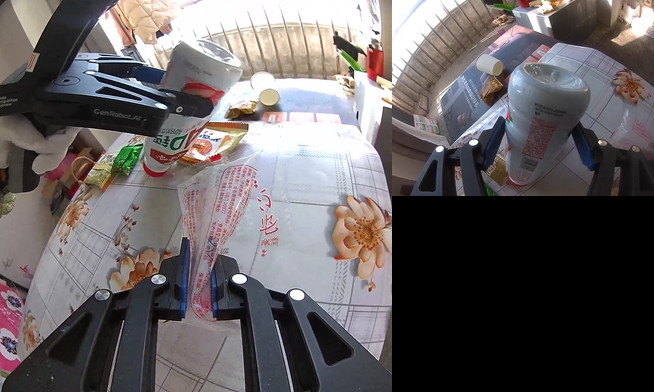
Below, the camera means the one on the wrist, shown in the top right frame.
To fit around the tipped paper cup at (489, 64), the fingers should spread 5.9 cm.
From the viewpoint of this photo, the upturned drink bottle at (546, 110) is 6.9 cm away.
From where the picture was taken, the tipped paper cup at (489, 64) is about 37.1 cm away.
